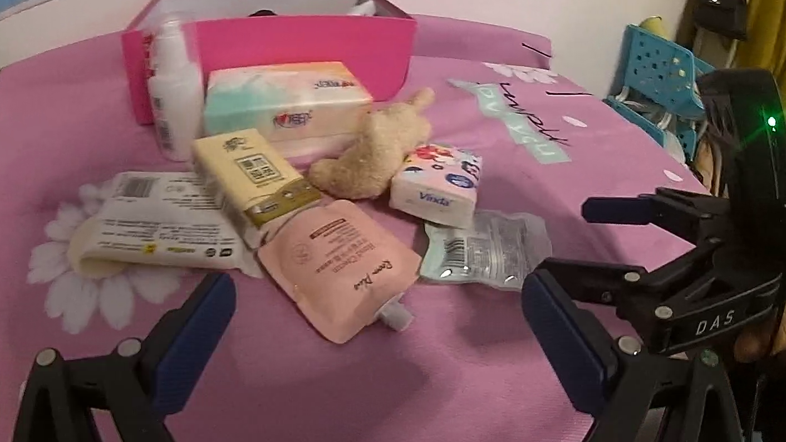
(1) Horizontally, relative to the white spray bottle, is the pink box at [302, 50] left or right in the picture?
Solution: right
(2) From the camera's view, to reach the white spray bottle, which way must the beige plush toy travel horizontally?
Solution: left
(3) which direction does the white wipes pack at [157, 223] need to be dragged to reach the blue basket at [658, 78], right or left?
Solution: right
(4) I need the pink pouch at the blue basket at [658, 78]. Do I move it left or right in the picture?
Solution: right
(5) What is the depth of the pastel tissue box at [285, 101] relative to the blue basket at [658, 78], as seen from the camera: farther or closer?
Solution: closer
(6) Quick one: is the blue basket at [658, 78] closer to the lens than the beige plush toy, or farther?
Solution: farther
